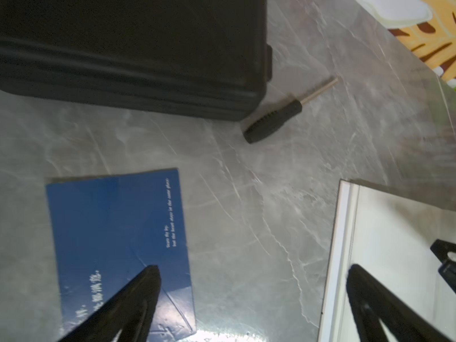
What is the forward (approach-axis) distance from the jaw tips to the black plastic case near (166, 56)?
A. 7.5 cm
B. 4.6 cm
A.
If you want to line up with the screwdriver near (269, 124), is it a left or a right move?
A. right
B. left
A.
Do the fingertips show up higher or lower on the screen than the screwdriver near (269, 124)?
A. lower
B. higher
A.
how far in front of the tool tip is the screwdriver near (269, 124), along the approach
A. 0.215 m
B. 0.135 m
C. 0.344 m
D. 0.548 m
B.
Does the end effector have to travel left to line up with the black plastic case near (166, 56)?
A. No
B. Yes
B.
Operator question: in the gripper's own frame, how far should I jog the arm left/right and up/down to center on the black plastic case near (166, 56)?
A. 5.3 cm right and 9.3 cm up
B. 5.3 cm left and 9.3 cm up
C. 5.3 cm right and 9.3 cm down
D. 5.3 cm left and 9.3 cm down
B.
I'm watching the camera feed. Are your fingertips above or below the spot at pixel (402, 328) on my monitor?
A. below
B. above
B.
